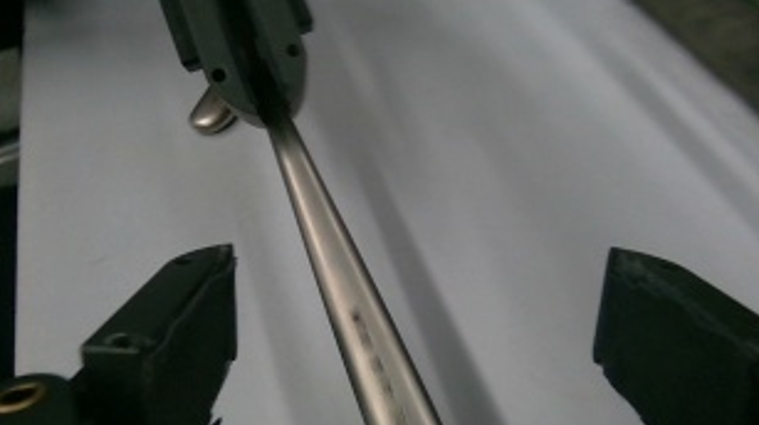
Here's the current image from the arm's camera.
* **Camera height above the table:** 15.1cm.
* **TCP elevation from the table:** 5.3cm.
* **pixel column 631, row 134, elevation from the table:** 0.0cm.
